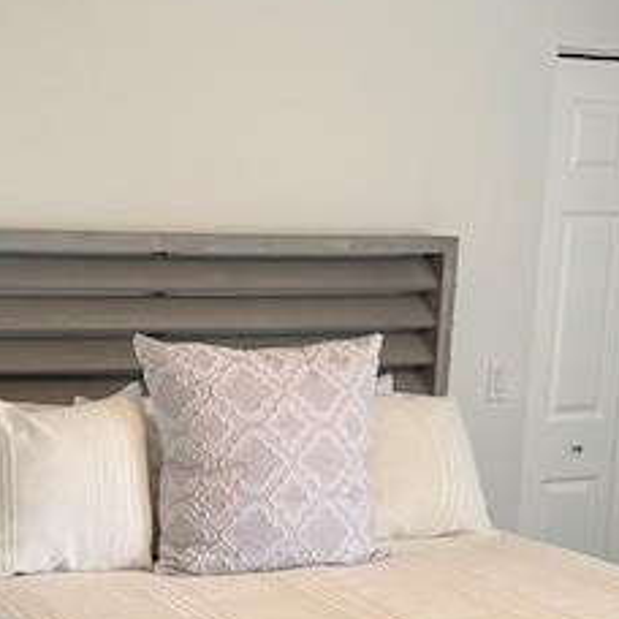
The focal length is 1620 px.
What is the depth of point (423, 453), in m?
3.949
